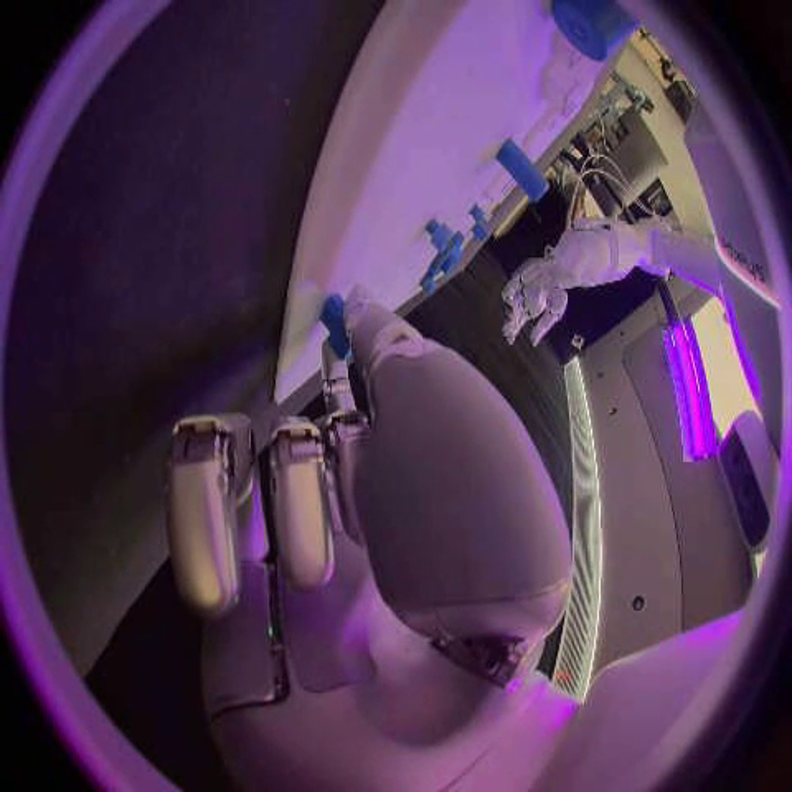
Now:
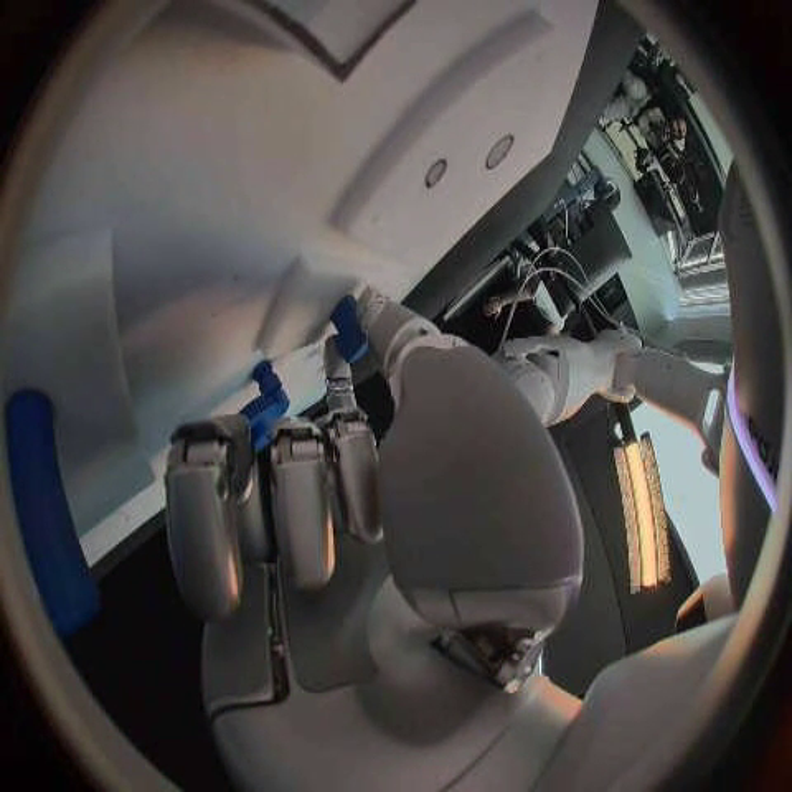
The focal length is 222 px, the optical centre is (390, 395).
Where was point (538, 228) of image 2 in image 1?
[578, 138]
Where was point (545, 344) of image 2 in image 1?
[596, 221]
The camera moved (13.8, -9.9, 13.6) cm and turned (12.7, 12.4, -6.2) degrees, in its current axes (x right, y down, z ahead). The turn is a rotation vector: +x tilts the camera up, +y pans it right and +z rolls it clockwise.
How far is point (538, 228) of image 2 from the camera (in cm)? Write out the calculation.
In image 1: (578, 138)
Lens distortion: too large to triangulate
Estimated depth ≈ 49.6 cm
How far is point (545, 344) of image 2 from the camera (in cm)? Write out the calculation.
In image 1: (596, 221)
Lens distortion: too large to triangulate
Estimated depth ≈ 26.0 cm
